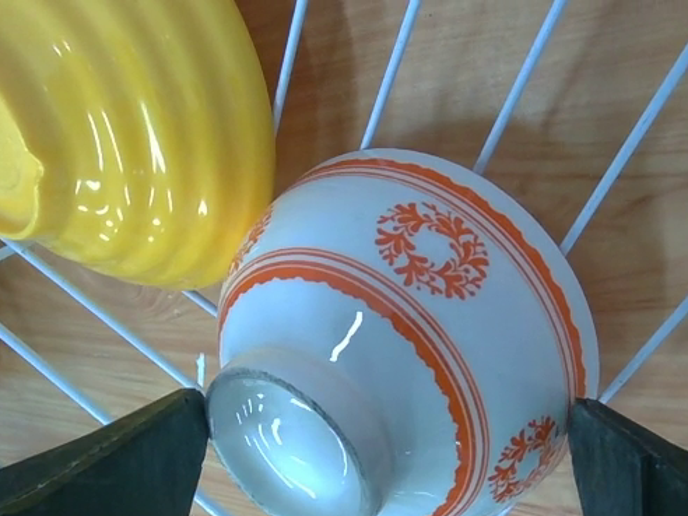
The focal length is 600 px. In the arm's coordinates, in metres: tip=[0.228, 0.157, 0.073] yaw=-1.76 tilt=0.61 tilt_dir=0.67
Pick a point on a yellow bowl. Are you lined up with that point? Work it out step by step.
Yellow bowl: at (88, 111)
Spot straight below the gripper: (386, 404)
Offset right in the picture ≈ -0.079 m
Offset up in the picture ≈ 0.066 m
Picture right, in the arm's axes = (cos(yaw), sin(yaw)) = (cos(-1.76), sin(-1.76)) = (-0.188, -0.982)
Picture up, in the arm's axes = (-sin(yaw), cos(yaw)) = (0.982, -0.188)
Move = offset right * picture right + offset up * picture up = -0.079 * (-0.188, -0.982) + 0.066 * (0.982, -0.188) = (0.080, 0.065) m
Goal = tip + move = (0.228, 0.157) + (0.080, 0.065) = (0.308, 0.222) m
Length of the move = sqrt(0.080^2 + 0.065^2) = 0.103 m
Lined up (within 0.02 m)? 0.103 >= 0.02, so no
